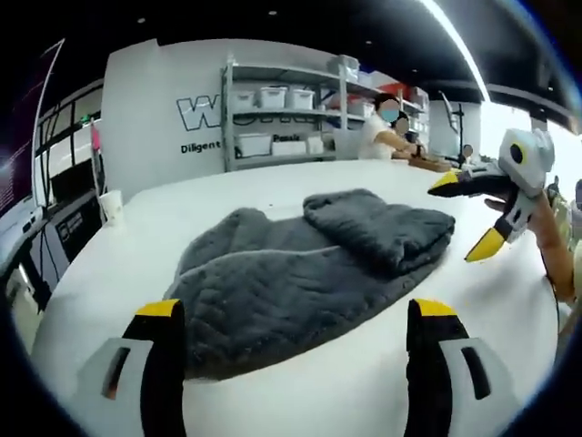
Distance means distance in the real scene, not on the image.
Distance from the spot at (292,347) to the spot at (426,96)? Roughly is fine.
About 598 cm.
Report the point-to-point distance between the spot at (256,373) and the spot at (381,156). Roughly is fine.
About 164 cm.
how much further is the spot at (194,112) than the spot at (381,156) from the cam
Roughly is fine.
About 56 cm.
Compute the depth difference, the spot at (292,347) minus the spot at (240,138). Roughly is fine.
About -196 cm.
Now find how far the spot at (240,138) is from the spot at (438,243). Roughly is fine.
About 227 cm.
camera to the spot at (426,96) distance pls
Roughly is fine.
About 350 cm.
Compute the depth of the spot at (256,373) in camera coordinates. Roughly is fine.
About 10 cm.
